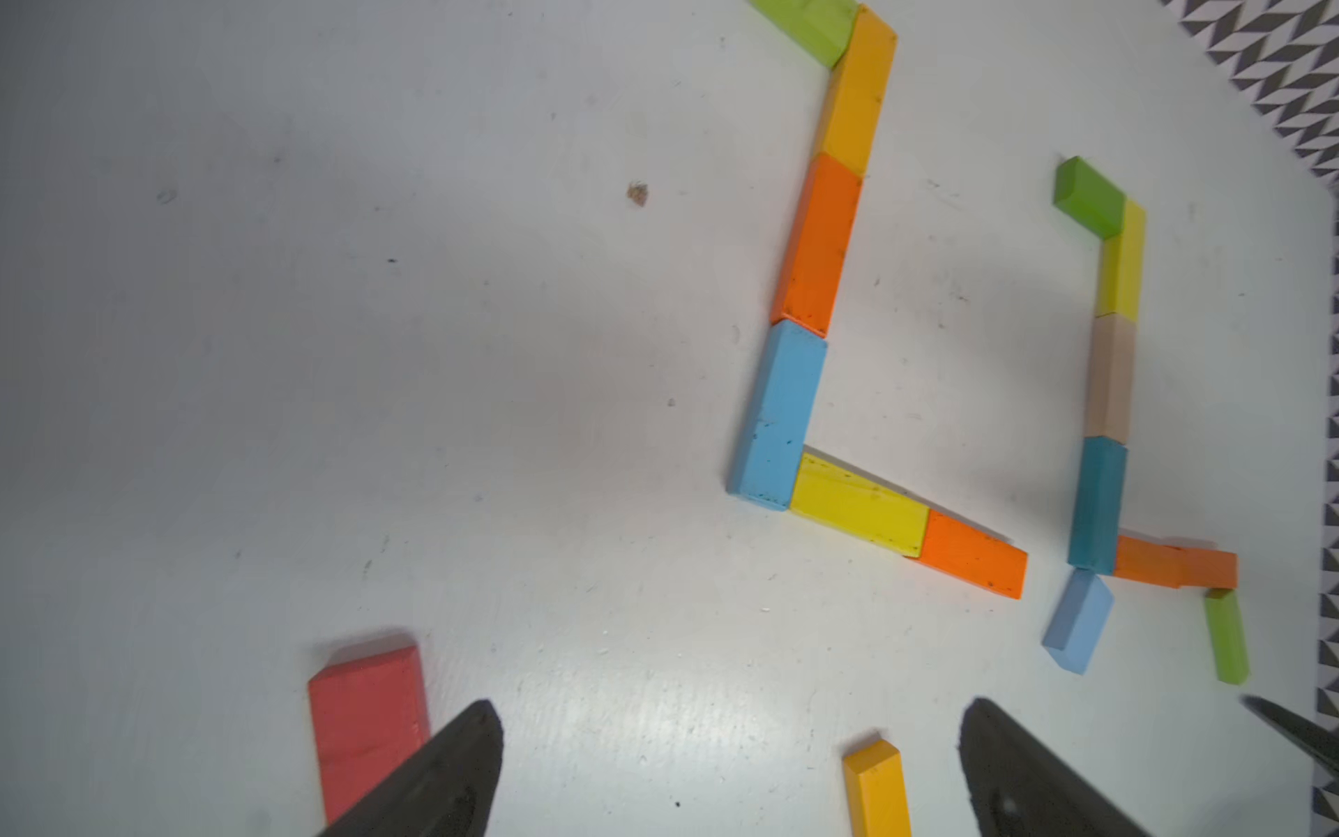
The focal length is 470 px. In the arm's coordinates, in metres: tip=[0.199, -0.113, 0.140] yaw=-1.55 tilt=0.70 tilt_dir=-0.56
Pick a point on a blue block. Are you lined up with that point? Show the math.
Blue block: at (769, 448)
Where the gripper would land, going straight down: (589, 592)
Offset right in the picture ≈ 0.083 m
Offset up in the picture ≈ 0.060 m
Picture right, in the arm's axes = (cos(yaw), sin(yaw)) = (cos(-1.55), sin(-1.55)) = (0.021, -1.000)
Picture up, in the arm's axes = (-sin(yaw), cos(yaw)) = (1.000, 0.021)
Move = offset right · picture right + offset up · picture up = 0.083 · (0.021, -1.000) + 0.060 · (1.000, 0.021) = (0.062, -0.082) m
Goal = tip + move = (0.199, -0.113) + (0.062, -0.082) = (0.261, -0.195) m
Distance to move = √(0.062² + (-0.082)²) = 0.103 m
Lined up (within 0.02 m)? 0.103 ≥ 0.02, so no
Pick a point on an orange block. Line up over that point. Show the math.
Orange block: at (825, 219)
Where the gripper would land, going straight down: (589, 592)
Offset right in the picture ≈ 0.118 m
Offset up in the picture ≈ 0.177 m
Picture right, in the arm's axes = (cos(yaw), sin(yaw)) = (cos(-1.55), sin(-1.55)) = (0.021, -1.000)
Picture up, in the arm's axes = (-sin(yaw), cos(yaw)) = (1.000, 0.021)
Move = offset right · picture right + offset up · picture up = 0.118 · (0.021, -1.000) + 0.177 · (1.000, 0.021) = (0.179, -0.114) m
Goal = tip + move = (0.199, -0.113) + (0.179, -0.114) = (0.378, -0.227) m
Distance to move = √(0.179² + (-0.114)²) = 0.212 m
Lined up before the move (within 0.02 m)? 0.212 ≥ 0.02, so no
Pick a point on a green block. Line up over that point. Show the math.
Green block: at (1090, 199)
Where the gripper would land, going straight down: (589, 592)
Offset right in the picture ≈ 0.351 m
Offset up in the picture ≈ 0.241 m
Picture right, in the arm's axes = (cos(yaw), sin(yaw)) = (cos(-1.55), sin(-1.55)) = (0.021, -1.000)
Picture up, in the arm's axes = (-sin(yaw), cos(yaw)) = (1.000, 0.021)
Move = offset right · picture right + offset up · picture up = 0.351 · (0.021, -1.000) + 0.241 · (1.000, 0.021) = (0.248, -0.346) m
Goal = tip + move = (0.199, -0.113) + (0.248, -0.346) = (0.447, -0.459) m
Distance to move = √(0.248² + (-0.346)²) = 0.426 m
Lined up before the move (within 0.02 m)? 0.426 ≥ 0.02, so no
